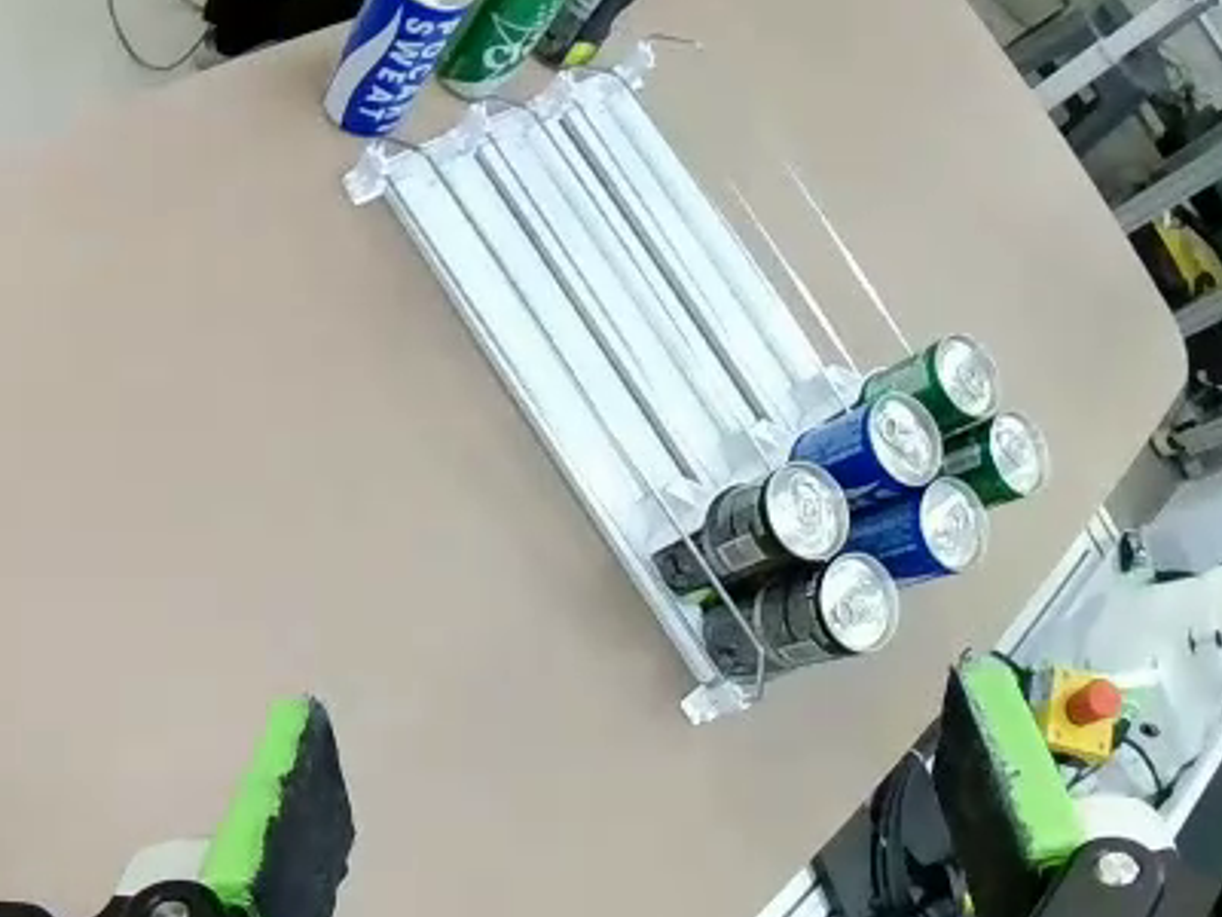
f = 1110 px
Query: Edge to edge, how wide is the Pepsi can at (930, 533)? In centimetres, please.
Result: Best guess: 4.4 centimetres.
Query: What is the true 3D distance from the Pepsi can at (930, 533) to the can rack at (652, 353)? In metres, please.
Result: It comes to 0.211 metres.
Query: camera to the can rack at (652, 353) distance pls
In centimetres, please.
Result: That's 68.3 centimetres.
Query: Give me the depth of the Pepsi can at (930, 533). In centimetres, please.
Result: About 55.6 centimetres.
